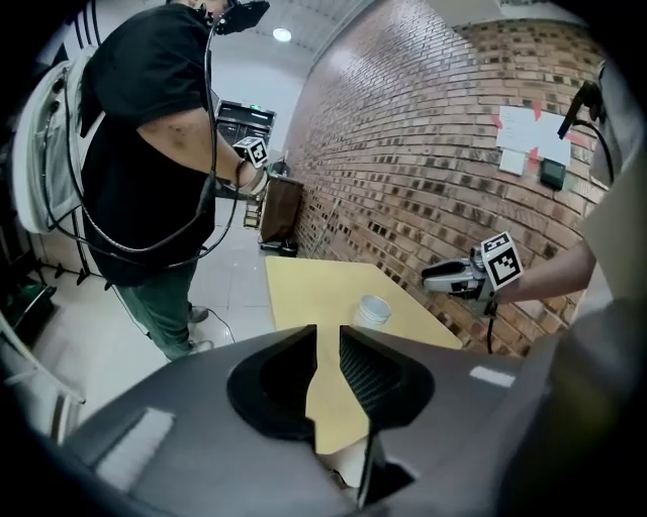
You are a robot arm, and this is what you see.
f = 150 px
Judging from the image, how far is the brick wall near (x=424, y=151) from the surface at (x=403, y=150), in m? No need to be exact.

Around 0.14 m, point to point.

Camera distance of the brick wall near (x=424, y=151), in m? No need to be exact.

About 0.61 m from the camera.

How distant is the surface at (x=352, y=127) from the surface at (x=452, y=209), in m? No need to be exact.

About 1.19 m apart.

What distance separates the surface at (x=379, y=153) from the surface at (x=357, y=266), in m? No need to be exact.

They're about 0.75 m apart.

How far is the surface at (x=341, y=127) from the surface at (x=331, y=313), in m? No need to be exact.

About 1.74 m.

